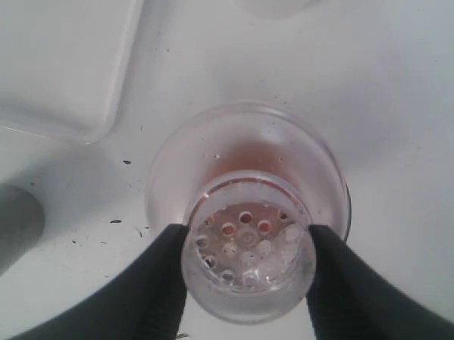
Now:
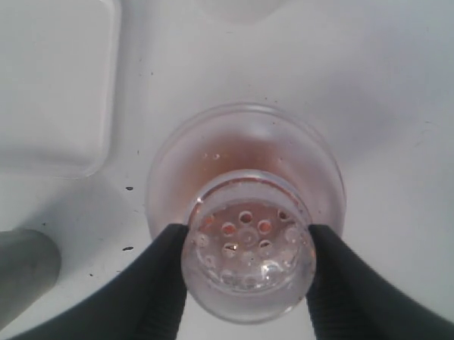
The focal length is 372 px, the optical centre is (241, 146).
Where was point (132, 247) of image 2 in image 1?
[120, 221]
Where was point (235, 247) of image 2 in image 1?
moved
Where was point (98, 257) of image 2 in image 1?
[84, 225]
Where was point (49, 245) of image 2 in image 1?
[36, 207]
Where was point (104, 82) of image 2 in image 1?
[117, 50]
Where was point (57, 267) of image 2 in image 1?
[41, 230]
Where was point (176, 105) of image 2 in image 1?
[187, 88]
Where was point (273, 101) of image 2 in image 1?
[282, 101]
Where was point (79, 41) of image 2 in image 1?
[96, 1]
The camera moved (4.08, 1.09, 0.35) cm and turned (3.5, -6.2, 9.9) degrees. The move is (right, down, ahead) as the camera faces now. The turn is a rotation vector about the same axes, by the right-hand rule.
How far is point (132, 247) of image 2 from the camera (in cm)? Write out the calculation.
Same point in image 1: (120, 221)
Lens distortion: small
Without the rotation = (120, 221) rotated by (-3.5, 6.2, -9.9) degrees = (178, 259)
Disparity in x = 178 - 132 = 46 px
Pixels from centre = 178 - 241 = -63 px
Depth = (focal length × move right - pixels from centre × move ahead) / disparity = (372 × 4.08 - (-63) × 0.35) / 46 = (1517.76 - (-22.05)) / 46 = 1539.81 / 46 = 33.5 cm
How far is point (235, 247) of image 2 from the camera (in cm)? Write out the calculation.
Same point in image 1: it moved, so can't triangulate
Estimated depth ≈ 10.2 cm
